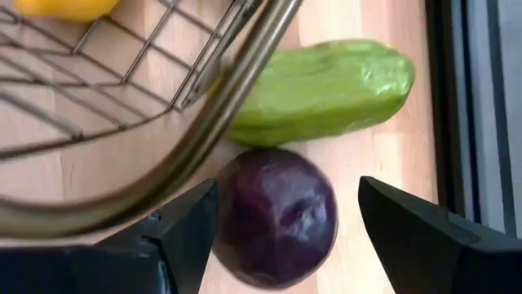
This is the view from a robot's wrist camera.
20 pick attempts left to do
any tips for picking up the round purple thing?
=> close the fingers gently around its widest part so it doesn't roll away or get bruised.
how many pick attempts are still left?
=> there are 20 pick attempts left.
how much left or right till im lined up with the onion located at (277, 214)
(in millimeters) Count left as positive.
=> +4
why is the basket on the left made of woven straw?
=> it isn't straw, the basket looks like it's made of metal wire.
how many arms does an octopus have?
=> an octopus has eight arms.
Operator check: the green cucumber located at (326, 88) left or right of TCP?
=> right
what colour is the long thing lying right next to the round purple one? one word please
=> green
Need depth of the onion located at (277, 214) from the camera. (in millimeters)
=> 114
